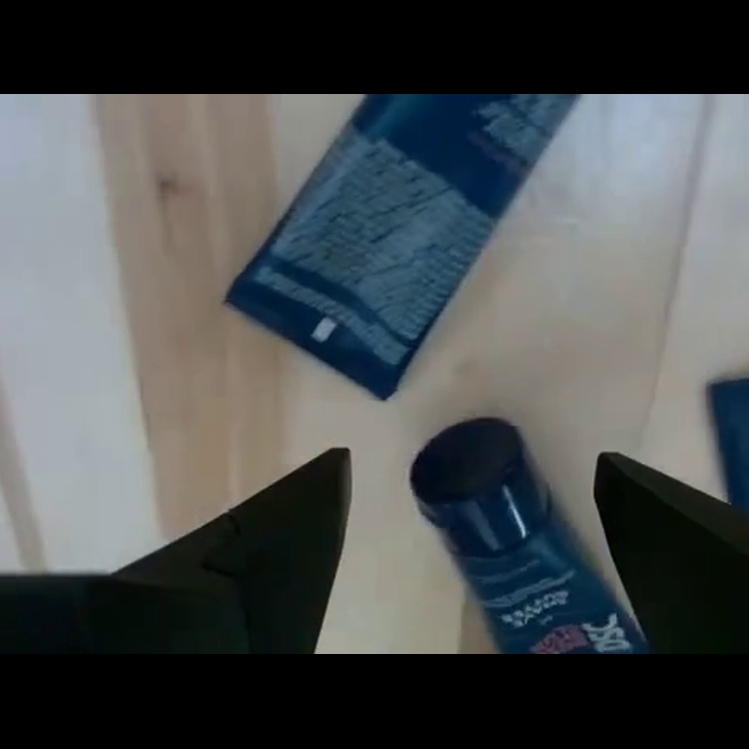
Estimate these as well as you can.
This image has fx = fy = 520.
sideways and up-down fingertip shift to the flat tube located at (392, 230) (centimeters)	1.7 to the left, 4.8 up
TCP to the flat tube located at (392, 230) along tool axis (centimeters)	1.4
